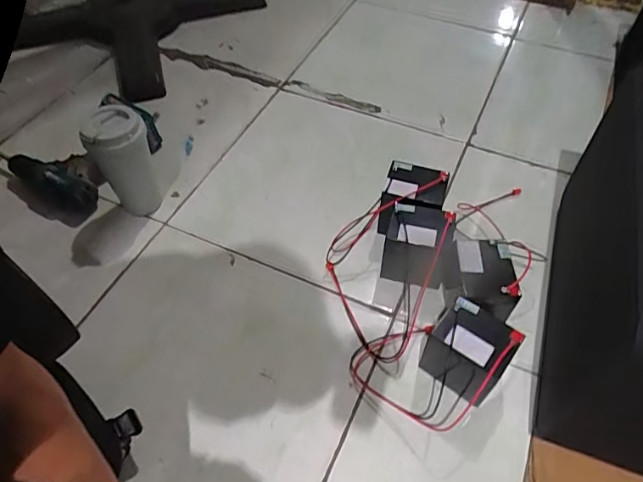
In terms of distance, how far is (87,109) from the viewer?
96.6cm

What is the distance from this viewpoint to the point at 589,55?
3.525ft

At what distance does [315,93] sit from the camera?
952 millimetres

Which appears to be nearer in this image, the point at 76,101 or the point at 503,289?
the point at 503,289

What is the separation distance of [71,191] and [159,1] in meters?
0.577

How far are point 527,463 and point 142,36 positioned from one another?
3.475 ft

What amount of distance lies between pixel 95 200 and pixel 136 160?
15.4 centimetres

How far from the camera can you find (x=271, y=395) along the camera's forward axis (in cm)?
61.3

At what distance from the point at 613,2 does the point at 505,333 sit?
1035 millimetres

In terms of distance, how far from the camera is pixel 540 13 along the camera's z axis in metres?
1.085

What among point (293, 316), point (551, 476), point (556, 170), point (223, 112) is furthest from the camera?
point (223, 112)

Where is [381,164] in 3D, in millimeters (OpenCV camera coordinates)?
(114, -146, 903)

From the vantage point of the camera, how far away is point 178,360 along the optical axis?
63.8 cm

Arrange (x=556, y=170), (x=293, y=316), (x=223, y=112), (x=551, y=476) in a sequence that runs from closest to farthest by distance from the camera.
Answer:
(x=551, y=476) → (x=293, y=316) → (x=556, y=170) → (x=223, y=112)

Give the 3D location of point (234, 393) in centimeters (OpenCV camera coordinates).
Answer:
(-11.2, 19.7, 61.3)

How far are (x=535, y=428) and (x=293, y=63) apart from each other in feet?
3.188

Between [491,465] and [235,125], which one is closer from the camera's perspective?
[491,465]

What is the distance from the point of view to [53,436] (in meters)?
0.335

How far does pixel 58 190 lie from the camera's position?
766mm

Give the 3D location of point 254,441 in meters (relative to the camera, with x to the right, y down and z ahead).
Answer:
(-0.082, 0.244, 0.577)

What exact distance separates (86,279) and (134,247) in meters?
0.082

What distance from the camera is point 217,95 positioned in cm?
95.3

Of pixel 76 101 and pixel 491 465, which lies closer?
pixel 491 465
